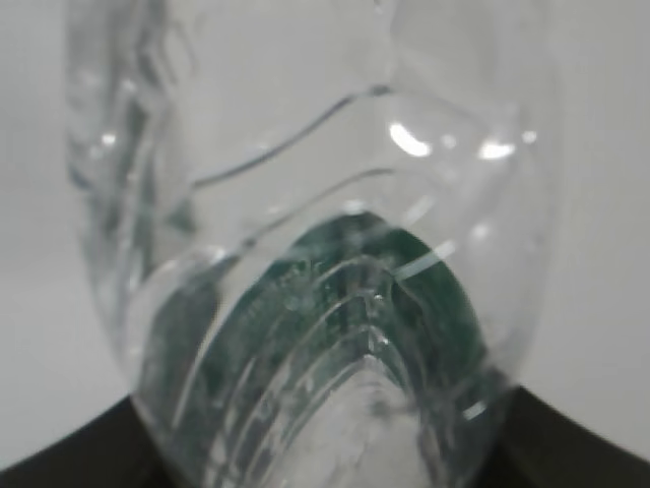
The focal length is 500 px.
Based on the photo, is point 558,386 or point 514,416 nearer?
point 514,416

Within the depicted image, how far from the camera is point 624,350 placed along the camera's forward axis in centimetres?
40.1

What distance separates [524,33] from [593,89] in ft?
0.24

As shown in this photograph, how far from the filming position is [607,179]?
1.268ft

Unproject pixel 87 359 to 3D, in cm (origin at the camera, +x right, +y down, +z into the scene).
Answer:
(-16.7, 9.3, 35.0)

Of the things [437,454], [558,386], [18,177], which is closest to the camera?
[437,454]

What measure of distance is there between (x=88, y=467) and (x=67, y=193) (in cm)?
26.8

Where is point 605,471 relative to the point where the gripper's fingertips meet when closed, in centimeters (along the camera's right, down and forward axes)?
(3.4, 0.3, -6.2)

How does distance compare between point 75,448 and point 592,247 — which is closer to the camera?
point 75,448

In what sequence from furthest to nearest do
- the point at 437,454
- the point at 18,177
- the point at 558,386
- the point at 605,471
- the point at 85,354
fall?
the point at 558,386
the point at 85,354
the point at 18,177
the point at 437,454
the point at 605,471

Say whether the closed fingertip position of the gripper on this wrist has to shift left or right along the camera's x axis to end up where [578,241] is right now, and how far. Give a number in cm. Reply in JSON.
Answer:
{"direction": "right", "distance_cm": 20.0}

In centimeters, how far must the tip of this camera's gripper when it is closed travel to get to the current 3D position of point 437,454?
3.8

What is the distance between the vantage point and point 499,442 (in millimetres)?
67

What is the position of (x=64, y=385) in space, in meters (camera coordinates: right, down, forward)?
(-0.177, 0.108, 0.338)

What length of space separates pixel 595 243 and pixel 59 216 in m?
0.39

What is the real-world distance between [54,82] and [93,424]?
25.0cm

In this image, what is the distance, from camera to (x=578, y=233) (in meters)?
0.40

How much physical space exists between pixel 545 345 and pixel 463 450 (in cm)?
38.1

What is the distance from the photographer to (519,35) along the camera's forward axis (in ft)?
1.15

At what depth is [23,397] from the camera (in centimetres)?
31.2

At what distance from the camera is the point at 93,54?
0.28 metres

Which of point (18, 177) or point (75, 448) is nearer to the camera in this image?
point (75, 448)

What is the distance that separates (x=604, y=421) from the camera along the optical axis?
0.40 m

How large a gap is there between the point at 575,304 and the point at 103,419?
41.1 cm

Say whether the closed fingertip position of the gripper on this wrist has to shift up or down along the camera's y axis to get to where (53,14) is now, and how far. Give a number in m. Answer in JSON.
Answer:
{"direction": "up", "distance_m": 0.135}

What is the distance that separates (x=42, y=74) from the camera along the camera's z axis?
0.26 meters

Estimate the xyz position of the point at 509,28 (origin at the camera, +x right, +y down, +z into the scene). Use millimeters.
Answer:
(126, -136, 348)
